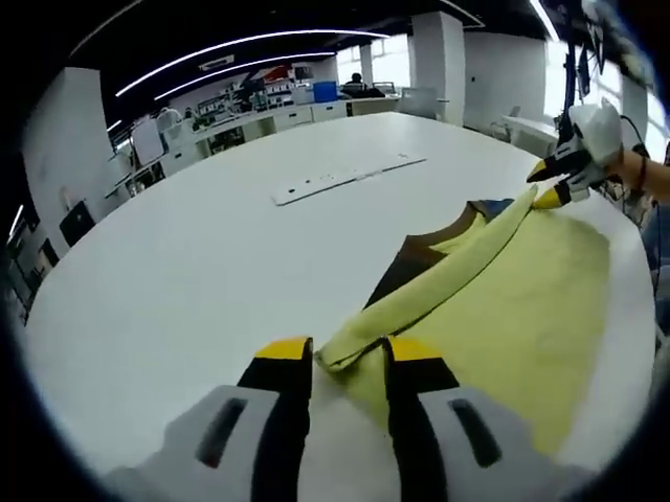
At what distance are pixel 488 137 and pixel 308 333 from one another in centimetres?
81.6

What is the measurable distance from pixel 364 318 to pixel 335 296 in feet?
0.142

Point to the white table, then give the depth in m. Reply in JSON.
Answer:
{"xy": [190, 261], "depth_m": 0.220}

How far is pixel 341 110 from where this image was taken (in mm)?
2106

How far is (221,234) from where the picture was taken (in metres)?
0.255

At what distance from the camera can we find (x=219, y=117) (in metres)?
4.083

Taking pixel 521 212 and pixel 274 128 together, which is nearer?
pixel 521 212

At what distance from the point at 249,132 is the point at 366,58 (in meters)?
3.908

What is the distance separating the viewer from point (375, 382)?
0.111 metres

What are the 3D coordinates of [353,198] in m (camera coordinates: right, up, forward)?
(0.012, 0.064, 0.288)

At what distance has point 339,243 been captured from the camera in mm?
221

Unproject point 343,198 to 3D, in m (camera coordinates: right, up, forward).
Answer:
(-0.001, 0.064, 0.290)

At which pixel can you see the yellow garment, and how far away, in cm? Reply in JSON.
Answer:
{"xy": [525, 303], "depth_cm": 13.3}

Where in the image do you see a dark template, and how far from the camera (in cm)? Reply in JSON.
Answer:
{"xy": [403, 274], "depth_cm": 17.6}

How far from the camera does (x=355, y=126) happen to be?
0.687m

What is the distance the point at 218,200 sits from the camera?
1.122 feet

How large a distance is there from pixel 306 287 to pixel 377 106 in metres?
3.327

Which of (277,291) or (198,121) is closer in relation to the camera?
(277,291)

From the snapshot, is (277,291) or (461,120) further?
(461,120)

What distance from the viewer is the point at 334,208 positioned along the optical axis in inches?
10.73
